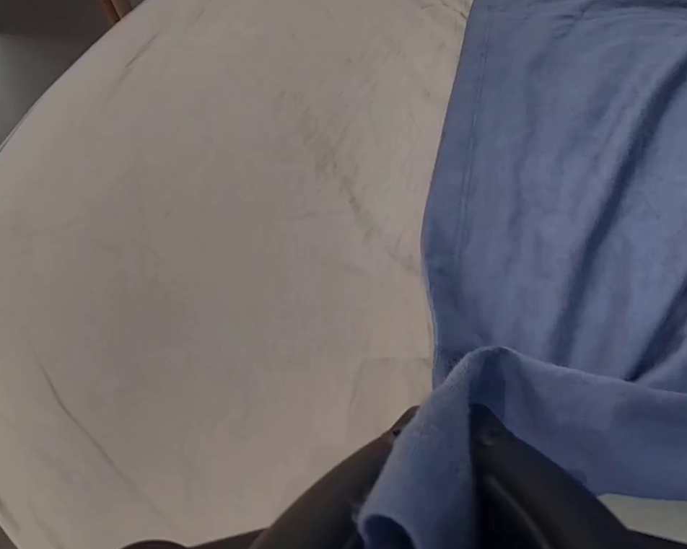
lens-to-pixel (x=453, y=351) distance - 160 mm.
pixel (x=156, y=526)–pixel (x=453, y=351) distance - 162 mm.
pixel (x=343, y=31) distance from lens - 335 mm.
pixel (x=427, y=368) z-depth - 164 mm.
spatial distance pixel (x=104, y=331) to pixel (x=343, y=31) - 310 mm.
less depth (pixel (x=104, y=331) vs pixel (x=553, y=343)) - Pixel (x=553, y=343).
